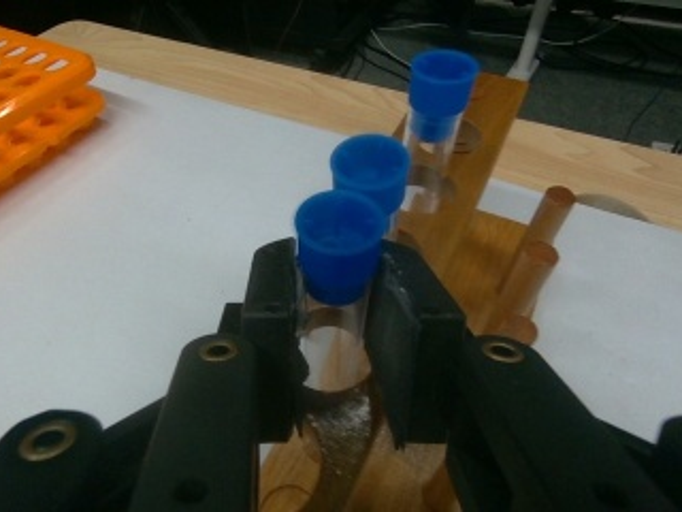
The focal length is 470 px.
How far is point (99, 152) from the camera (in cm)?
31.2
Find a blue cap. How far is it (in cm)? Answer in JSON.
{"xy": [339, 218], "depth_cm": 7.2}
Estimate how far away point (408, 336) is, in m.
0.072
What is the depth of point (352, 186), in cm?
7.7
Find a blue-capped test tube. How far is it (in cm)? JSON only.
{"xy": [442, 69], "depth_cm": 11.8}
